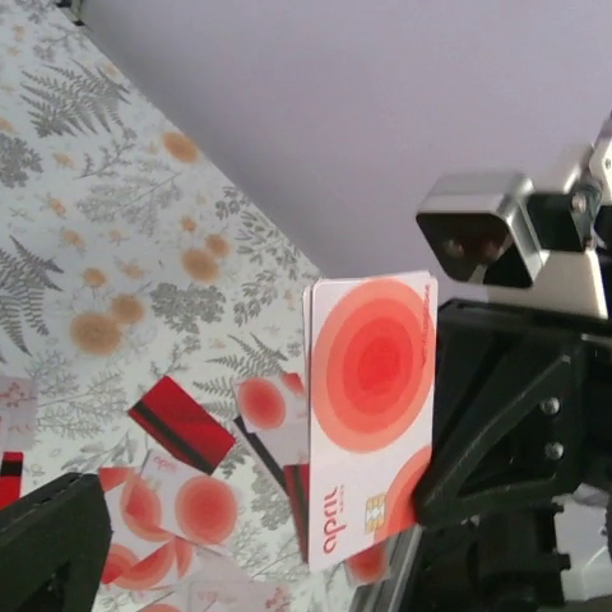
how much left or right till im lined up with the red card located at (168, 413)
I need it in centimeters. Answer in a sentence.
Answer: The TCP must translate sideways to align with the red card located at (168, 413), by 15.7 centimeters left.
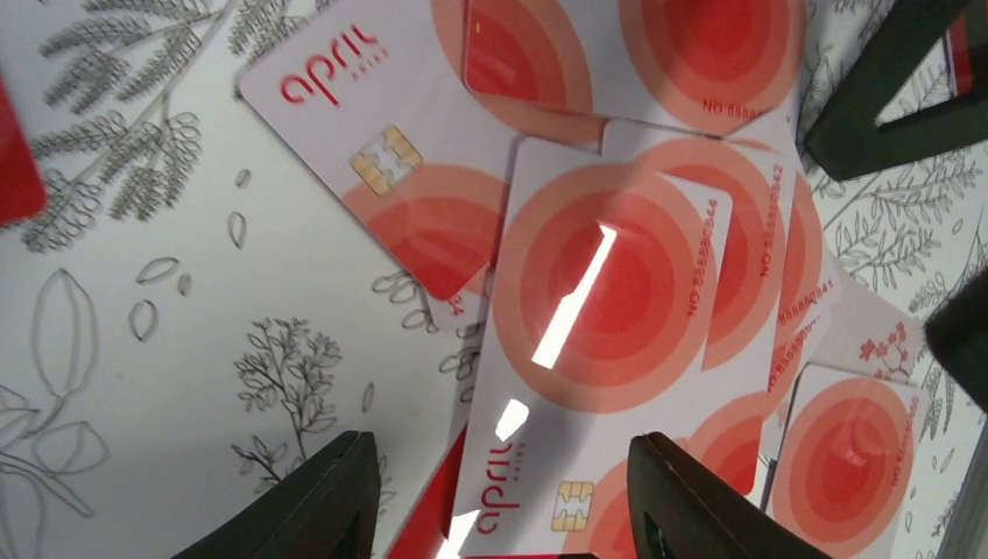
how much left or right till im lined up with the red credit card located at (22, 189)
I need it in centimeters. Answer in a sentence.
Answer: The TCP must translate sideways to align with the red credit card located at (22, 189), by 7.5 centimeters left.
